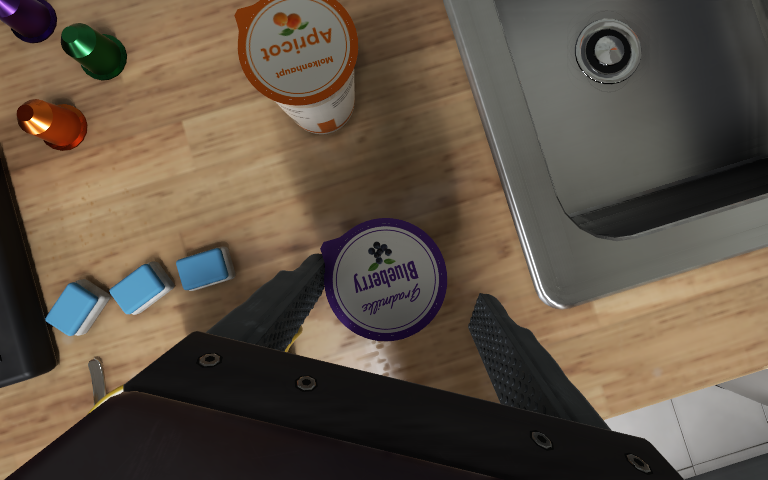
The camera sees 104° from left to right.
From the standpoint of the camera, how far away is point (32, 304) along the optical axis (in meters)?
0.226

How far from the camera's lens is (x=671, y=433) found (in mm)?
1131

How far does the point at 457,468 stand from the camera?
0.173 ft

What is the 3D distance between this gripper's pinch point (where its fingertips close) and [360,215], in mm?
80

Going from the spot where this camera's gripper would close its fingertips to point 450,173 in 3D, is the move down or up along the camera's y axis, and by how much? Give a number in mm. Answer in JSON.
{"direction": "up", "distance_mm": 84}

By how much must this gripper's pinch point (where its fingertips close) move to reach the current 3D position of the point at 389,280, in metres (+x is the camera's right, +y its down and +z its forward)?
(-0.006, -0.009, -0.014)

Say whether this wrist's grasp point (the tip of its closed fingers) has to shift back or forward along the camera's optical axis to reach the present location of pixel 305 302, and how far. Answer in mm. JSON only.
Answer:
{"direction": "back", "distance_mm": 40}

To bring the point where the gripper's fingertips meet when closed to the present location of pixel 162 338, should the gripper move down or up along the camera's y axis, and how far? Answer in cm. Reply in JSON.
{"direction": "down", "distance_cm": 4.5}

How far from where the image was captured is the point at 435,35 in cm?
24.1

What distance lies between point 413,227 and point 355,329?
0.065 meters

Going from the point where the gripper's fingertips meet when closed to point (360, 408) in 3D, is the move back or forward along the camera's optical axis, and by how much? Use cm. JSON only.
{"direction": "back", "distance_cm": 12.3}

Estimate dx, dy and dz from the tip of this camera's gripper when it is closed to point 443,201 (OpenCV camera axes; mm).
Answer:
(37, -62, 55)

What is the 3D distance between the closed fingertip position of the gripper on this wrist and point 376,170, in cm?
10.4

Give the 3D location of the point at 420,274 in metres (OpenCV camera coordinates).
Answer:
(0.020, 0.019, 0.169)

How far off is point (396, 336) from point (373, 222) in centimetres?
6.5

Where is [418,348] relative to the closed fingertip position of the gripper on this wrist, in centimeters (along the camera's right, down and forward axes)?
(1.7, 5.3, 5.2)

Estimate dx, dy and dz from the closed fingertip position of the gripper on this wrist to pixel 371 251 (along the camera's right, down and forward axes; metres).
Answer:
(-0.017, -0.025, -0.014)

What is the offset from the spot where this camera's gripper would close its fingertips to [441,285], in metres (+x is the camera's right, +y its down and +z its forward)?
(0.023, -0.006, -0.014)

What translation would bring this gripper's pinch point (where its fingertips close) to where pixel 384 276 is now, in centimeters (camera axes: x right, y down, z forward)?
(-0.9, -1.1, -1.4)

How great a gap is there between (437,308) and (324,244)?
0.237 ft
